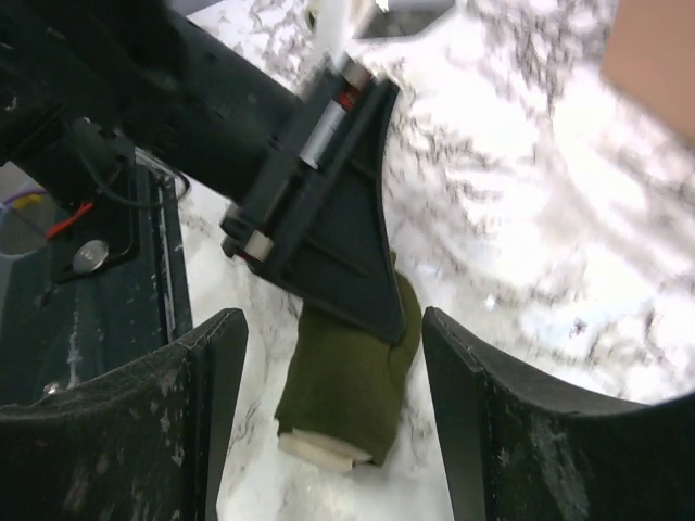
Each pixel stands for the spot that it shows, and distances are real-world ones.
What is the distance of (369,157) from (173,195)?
0.224 metres

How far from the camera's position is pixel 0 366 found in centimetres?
29.5

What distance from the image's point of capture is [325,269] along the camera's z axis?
191 millimetres

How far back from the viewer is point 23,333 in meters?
0.306

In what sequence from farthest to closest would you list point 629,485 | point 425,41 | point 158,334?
point 425,41, point 158,334, point 629,485

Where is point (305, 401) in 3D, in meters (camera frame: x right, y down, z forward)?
(-0.020, 0.061, 0.190)

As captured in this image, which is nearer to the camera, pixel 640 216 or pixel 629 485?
pixel 629 485

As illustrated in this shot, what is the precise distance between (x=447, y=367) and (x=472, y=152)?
0.221 metres

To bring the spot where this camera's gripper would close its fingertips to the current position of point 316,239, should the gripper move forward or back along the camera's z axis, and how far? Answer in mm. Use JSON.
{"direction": "forward", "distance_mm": 34}

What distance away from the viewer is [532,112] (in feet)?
0.995

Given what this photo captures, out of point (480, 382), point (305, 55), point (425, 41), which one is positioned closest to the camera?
point (480, 382)

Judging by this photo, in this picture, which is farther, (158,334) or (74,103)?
(158,334)

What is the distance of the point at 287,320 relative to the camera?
264 millimetres

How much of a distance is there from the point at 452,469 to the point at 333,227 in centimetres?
11.0

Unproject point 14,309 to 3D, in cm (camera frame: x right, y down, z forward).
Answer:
(-25.7, 3.5, 32.1)

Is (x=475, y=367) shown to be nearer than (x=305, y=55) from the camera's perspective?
Yes

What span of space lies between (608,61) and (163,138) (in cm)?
29.9

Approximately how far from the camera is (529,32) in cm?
34.8

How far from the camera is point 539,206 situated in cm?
26.3

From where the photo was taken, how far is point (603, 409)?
0.060 metres

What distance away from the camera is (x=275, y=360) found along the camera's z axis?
0.252 m

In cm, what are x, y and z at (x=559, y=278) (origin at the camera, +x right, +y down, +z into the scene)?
(11.7, 0.8, 23.7)

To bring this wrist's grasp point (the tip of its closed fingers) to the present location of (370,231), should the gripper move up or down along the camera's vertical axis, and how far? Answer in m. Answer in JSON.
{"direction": "up", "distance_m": 0.034}

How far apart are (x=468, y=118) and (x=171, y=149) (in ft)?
0.737

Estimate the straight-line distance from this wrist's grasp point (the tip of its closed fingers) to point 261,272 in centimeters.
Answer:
4.1

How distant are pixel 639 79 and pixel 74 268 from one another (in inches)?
16.62

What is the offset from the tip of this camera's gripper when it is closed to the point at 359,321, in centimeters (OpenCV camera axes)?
(1.0, 0.8, 5.5)
